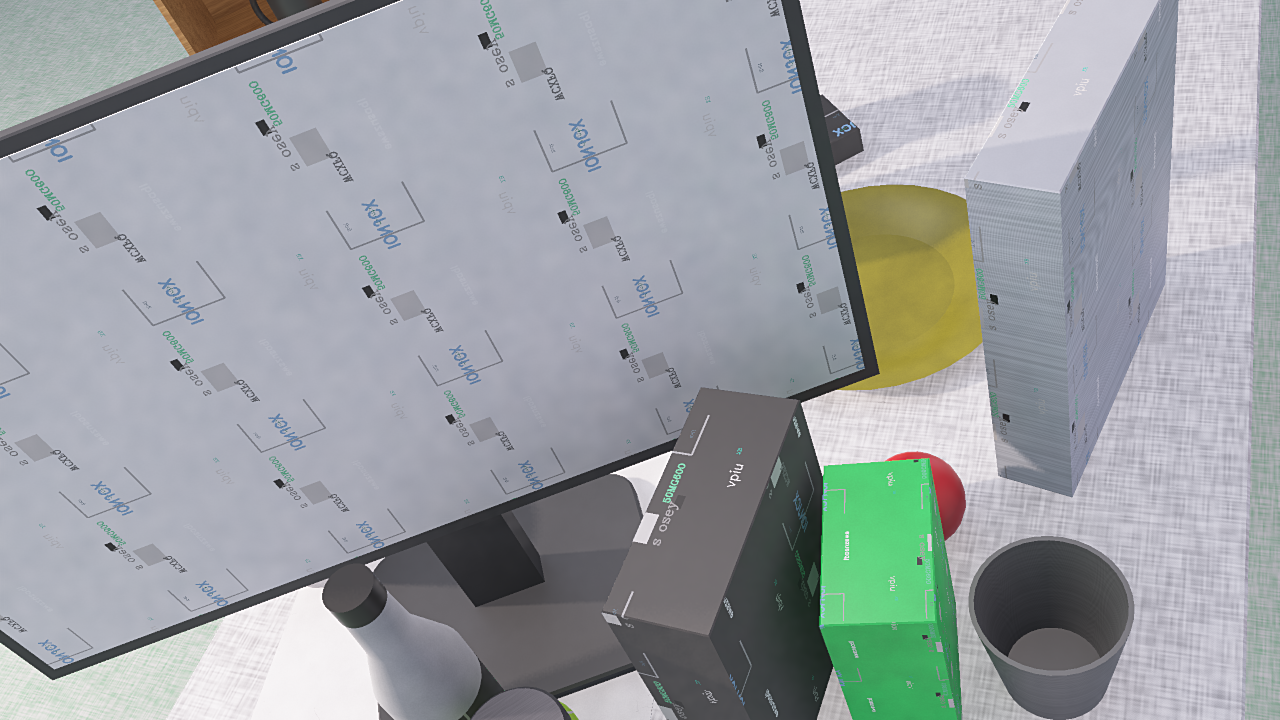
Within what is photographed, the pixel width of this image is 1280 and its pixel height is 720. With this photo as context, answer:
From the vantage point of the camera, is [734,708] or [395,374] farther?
[395,374]

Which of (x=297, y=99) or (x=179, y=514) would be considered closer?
(x=297, y=99)

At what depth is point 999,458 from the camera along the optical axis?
82.2cm

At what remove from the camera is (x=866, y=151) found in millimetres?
1107

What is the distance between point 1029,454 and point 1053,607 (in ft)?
0.356

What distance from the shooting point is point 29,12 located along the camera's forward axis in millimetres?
3700

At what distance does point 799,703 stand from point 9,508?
1.580 ft

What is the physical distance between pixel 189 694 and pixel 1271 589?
121.3cm

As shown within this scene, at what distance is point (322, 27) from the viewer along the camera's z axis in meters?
0.539

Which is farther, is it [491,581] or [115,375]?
[491,581]

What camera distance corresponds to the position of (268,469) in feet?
2.369

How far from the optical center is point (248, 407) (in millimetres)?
684

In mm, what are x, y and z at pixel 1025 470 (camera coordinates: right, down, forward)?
(264, 76, 816)

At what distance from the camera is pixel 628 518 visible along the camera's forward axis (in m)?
0.894

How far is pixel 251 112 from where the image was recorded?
559 mm

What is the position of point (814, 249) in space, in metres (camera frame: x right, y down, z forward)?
(0.102, -0.065, 0.697)

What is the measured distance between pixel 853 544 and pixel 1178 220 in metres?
0.481
